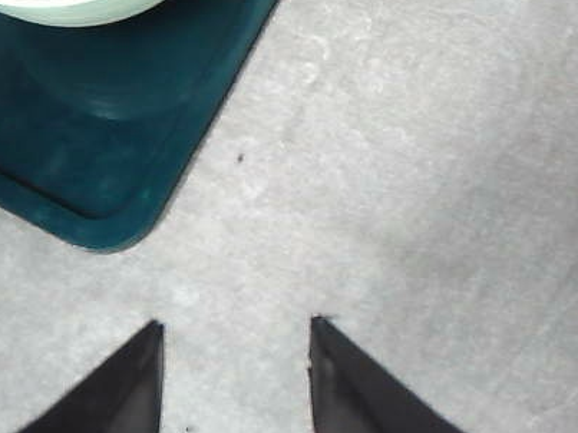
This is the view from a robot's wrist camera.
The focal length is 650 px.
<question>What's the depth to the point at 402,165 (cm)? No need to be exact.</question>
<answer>26</answer>
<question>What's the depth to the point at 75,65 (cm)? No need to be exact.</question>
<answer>27</answer>
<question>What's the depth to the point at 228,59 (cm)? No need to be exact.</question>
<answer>26</answer>
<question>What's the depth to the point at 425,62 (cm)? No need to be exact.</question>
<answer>27</answer>
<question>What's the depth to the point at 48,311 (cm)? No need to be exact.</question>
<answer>25</answer>
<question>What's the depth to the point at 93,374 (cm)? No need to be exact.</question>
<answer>10</answer>
